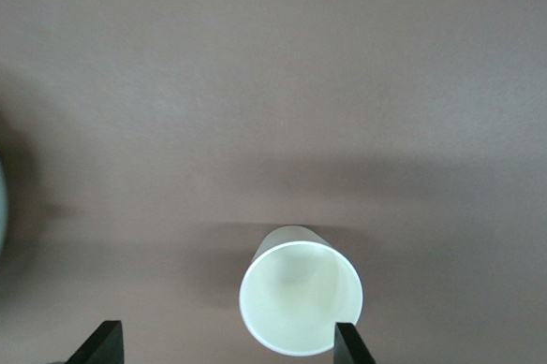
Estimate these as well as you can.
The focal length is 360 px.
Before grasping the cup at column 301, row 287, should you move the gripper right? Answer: yes
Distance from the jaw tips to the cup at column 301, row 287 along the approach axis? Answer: Around 14.0 centimetres to go.
